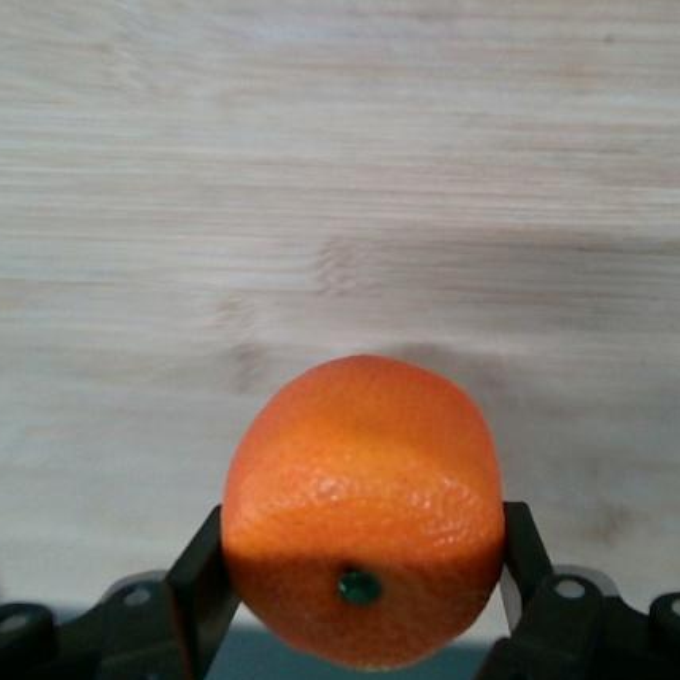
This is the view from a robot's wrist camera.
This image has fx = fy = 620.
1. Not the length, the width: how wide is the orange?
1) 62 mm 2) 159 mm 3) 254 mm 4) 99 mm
1
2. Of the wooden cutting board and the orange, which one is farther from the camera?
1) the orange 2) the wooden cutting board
2
